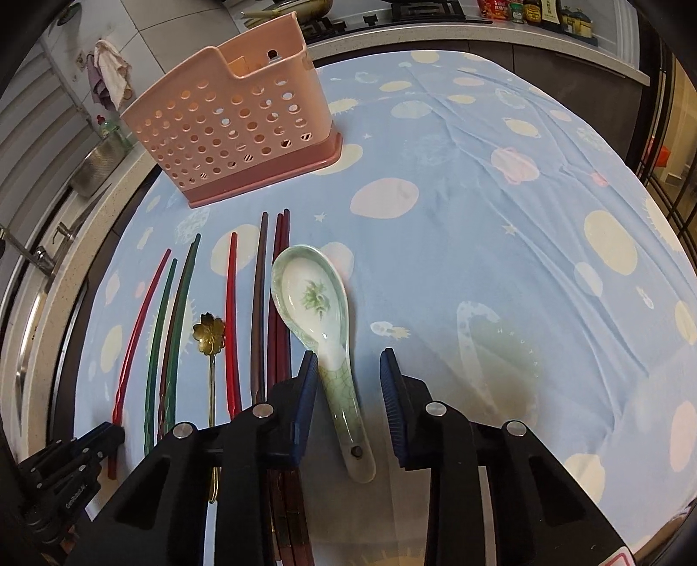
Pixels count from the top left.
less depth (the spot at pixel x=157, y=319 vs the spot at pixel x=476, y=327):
the spot at pixel x=476, y=327
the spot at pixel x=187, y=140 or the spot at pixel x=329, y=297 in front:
the spot at pixel x=329, y=297
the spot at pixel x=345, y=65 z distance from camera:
14 in
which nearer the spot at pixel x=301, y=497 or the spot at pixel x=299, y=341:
the spot at pixel x=301, y=497
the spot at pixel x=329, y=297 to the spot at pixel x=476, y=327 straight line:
3 in
